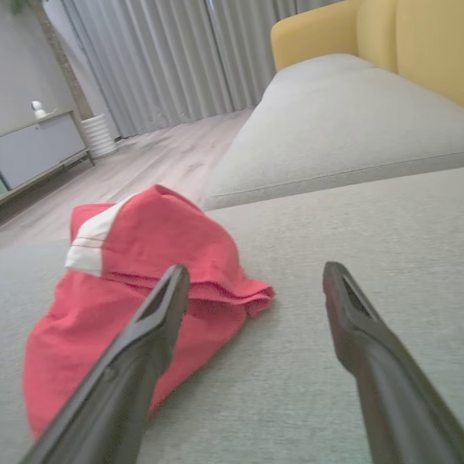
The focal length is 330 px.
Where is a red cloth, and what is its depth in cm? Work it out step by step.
Pixel: (150, 233)
Edges: (24, 392), (212, 220)
Size in pixels = √((212 − 24)² + (392 − 220)²) = 255 px
Actual size ≈ 15.0 cm
Distance from the camera = focal length × actual size / size in pixels = 330 × 15.0 / 255 = 19.4 cm
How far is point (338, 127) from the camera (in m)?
0.652
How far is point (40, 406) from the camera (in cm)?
17.8
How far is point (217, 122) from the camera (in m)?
3.249
